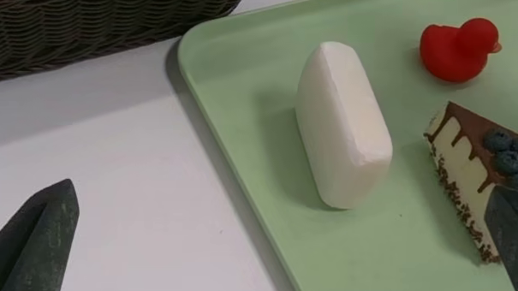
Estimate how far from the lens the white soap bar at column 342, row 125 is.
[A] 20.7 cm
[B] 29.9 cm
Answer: [B]
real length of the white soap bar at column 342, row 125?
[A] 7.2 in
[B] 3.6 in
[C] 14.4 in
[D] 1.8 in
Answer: [B]
